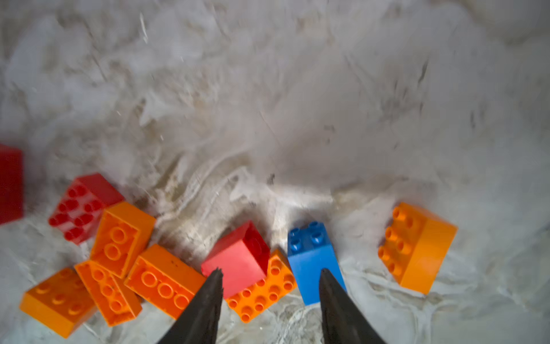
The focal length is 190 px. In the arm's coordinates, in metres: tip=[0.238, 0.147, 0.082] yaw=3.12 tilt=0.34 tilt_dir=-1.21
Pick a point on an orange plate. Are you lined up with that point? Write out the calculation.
Orange plate: at (262, 295)
Spot straight below the gripper: (279, 220)
Error right in the image ≈ -0.014 m
Error up in the image ≈ -0.060 m
Image right, in the arm's axes = (cos(yaw), sin(yaw)) = (cos(3.12), sin(3.12)) = (-1.000, 0.022)
Image up, in the arm's axes = (-sin(yaw), cos(yaw)) = (-0.022, -1.000)
Move = error right × image right + error up × image up = -0.014 × (-1.000, 0.022) + (-0.060) × (-0.022, -1.000) = (0.015, 0.060) m
Goal = tip + move = (0.238, 0.147) + (0.015, 0.060) = (0.253, 0.207) m
Distance to move = √(0.015² + 0.060²) = 0.062 m
Lined up (within 0.02 m)? 0.062 ≥ 0.02, so no
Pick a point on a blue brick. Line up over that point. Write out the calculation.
Blue brick: at (309, 255)
Spot straight below the gripper: (279, 220)
Error right in the image ≈ 0.023 m
Error up in the image ≈ -0.012 m
Image right, in the arm's axes = (cos(yaw), sin(yaw)) = (cos(3.12), sin(3.12)) = (-1.000, 0.022)
Image up, in the arm's axes = (-sin(yaw), cos(yaw)) = (-0.022, -1.000)
Move = error right × image right + error up × image up = 0.023 × (-1.000, 0.022) + (-0.012) × (-0.022, -1.000) = (-0.023, 0.013) m
Goal = tip + move = (0.238, 0.147) + (-0.023, 0.013) = (0.215, 0.160) m
Distance to move = √((-0.023)² + 0.013²) = 0.026 m
Already lined up (within 0.02 m)? 0.026 ≥ 0.02, so no
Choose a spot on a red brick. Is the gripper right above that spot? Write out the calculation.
Red brick: at (238, 259)
Spot straight below the gripper: (279, 220)
Error right in the image ≈ -0.027 m
Error up in the image ≈ -0.017 m
Image right, in the arm's axes = (cos(yaw), sin(yaw)) = (cos(3.12), sin(3.12)) = (-1.000, 0.022)
Image up, in the arm's axes = (-sin(yaw), cos(yaw)) = (-0.022, -1.000)
Move = error right × image right + error up × image up = -0.027 × (-1.000, 0.022) + (-0.017) × (-0.022, -1.000) = (0.027, 0.016) m
Goal = tip + move = (0.238, 0.147) + (0.027, 0.016) = (0.265, 0.163) m
Distance to move = √(0.027² + 0.016²) = 0.031 m
Lined up (within 0.02 m)? 0.031 ≥ 0.02, so no
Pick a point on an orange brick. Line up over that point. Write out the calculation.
Orange brick: at (416, 247)
Spot straight below the gripper: (279, 220)
Error right in the image ≈ 0.091 m
Error up in the image ≈ -0.002 m
Image right, in the arm's axes = (cos(yaw), sin(yaw)) = (cos(3.12), sin(3.12)) = (-1.000, 0.022)
Image up, in the arm's axes = (-sin(yaw), cos(yaw)) = (-0.022, -1.000)
Move = error right × image right + error up × image up = 0.091 × (-1.000, 0.022) + (-0.002) × (-0.022, -1.000) = (-0.091, 0.004) m
Goal = tip + move = (0.238, 0.147) + (-0.091, 0.004) = (0.147, 0.151) m
Distance to move = √((-0.091)² + 0.004²) = 0.091 m
Already lined up (within 0.02 m)? 0.091 ≥ 0.02, so no
